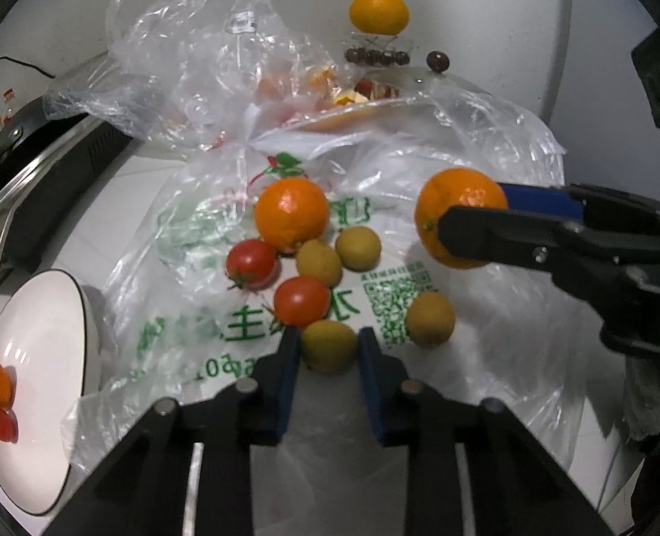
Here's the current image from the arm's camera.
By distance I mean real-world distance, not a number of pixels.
**How distant is point (497, 344) from point (389, 484)?**
Approximately 9.3 cm

**How distant is point (307, 155) from point (213, 184)?**
Approximately 6.7 cm

**How distant is point (270, 372) from point (471, 131)?**
Approximately 17.6 cm

**What's the camera's distance to point (389, 484)?**
Approximately 8.8 cm

**If I'm looking through this camera, how far away is point (213, 184)?**
Approximately 16.7 cm

**Looking at this photo, would you say point (307, 155) is nearer to the camera than point (270, 372)? Reply YES or NO.**
NO

**Say the depth of point (497, 344).**
Approximately 12.8 cm

